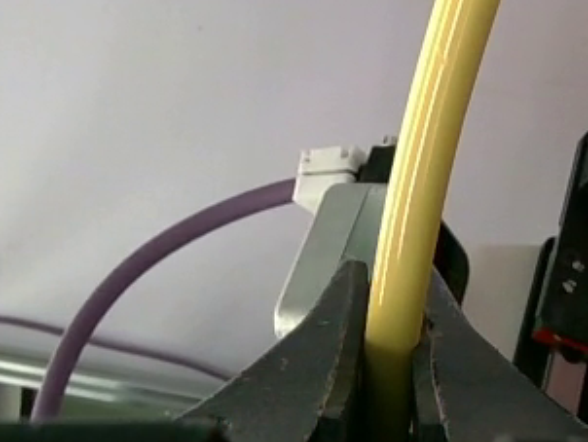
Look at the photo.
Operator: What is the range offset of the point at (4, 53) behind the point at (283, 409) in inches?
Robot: 30.0in.
